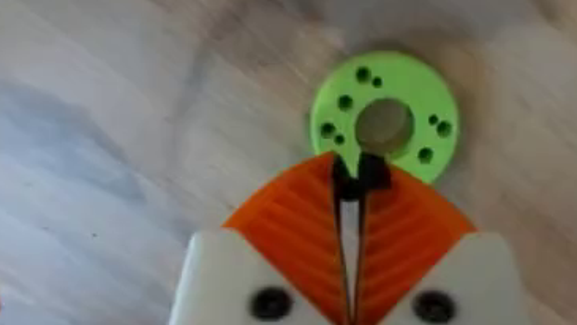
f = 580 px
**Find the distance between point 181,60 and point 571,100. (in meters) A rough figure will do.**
0.24 m

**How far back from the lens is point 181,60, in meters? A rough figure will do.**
0.35 m

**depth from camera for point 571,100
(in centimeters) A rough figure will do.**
35 cm

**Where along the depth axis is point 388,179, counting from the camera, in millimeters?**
179 mm

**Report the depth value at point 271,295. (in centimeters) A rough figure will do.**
14 cm

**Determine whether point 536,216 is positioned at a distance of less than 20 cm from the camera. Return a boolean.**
False

